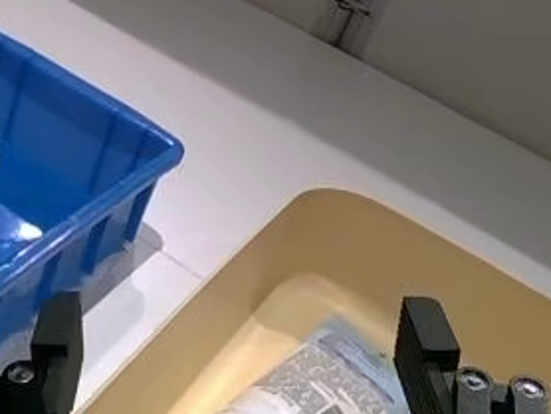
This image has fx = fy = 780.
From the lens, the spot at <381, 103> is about 804 millimeters away.
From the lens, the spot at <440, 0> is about 842 millimeters away.
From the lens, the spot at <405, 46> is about 881 millimeters away.
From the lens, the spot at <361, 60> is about 901 millimeters away.
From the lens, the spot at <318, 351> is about 429 millimeters away.
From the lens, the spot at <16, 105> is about 507 millimeters away.
